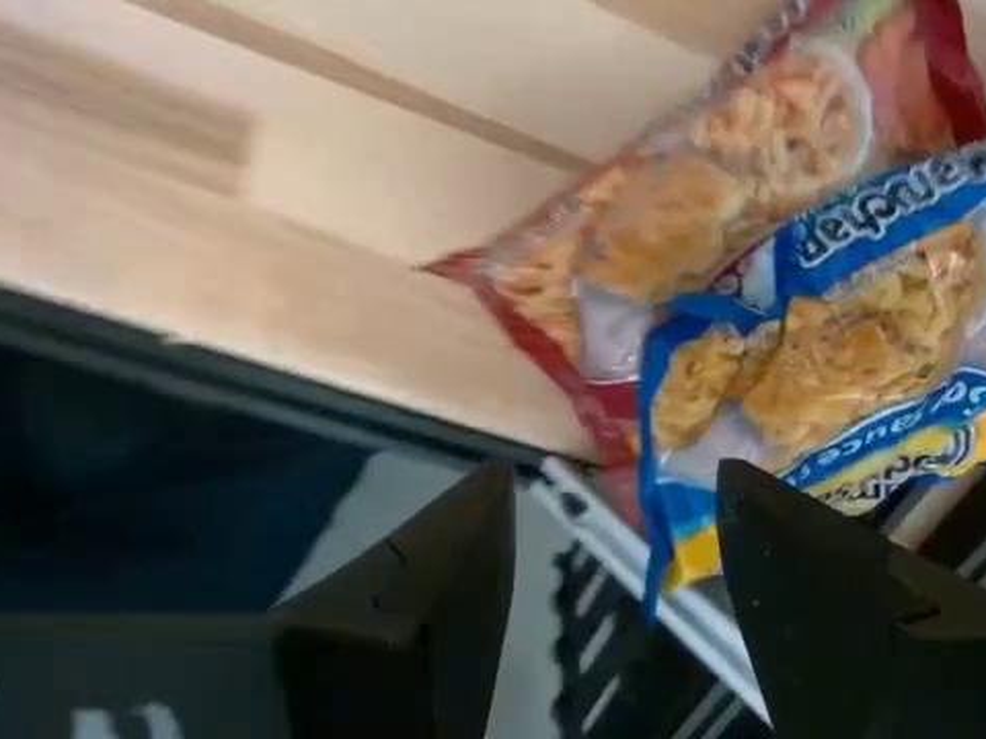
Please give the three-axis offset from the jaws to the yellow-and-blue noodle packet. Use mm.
right: 83 / up: 25 / forward: 70
